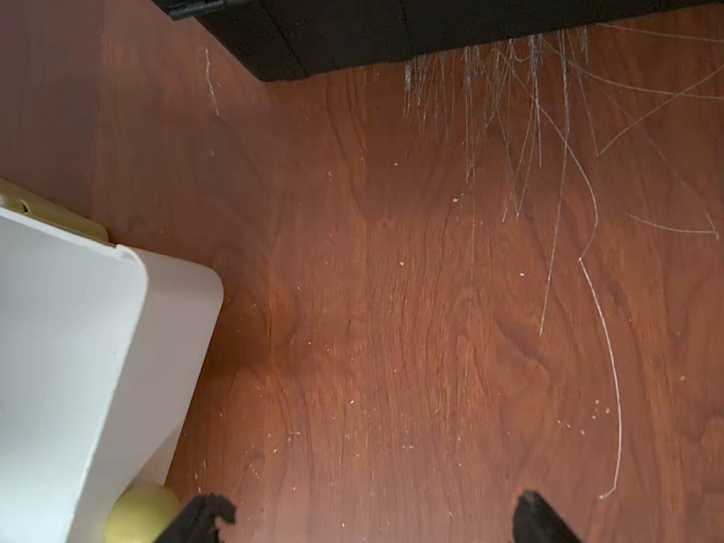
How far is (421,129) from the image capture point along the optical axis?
0.274 metres

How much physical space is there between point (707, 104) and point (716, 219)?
0.058 m

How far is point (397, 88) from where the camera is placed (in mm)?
281

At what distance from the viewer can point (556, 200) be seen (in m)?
0.248

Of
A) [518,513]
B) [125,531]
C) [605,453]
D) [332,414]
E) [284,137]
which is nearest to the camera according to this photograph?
[518,513]

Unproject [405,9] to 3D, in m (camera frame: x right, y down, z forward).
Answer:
(0.022, -0.124, 0.227)

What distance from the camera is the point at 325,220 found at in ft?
0.928

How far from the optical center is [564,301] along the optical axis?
0.787 feet

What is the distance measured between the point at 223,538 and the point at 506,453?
0.570 feet

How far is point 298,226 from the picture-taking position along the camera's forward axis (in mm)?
287

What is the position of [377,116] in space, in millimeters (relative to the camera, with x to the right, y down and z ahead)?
(10, -91, 282)

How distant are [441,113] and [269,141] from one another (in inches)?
4.48

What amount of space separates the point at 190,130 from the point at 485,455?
274 mm

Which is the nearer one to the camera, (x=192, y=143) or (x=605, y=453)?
(x=605, y=453)

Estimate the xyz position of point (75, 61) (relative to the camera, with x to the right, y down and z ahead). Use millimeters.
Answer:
(-227, -155, 358)

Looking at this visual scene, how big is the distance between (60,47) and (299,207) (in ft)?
0.829

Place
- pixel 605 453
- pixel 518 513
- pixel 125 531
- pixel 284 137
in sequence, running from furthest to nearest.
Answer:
pixel 284 137
pixel 605 453
pixel 125 531
pixel 518 513

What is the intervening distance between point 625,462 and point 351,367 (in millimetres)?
149

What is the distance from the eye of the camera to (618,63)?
0.247 meters

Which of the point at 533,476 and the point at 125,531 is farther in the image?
the point at 533,476

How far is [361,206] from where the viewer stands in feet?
0.911

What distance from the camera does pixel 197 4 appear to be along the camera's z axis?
0.208 m

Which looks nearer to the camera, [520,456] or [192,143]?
[520,456]
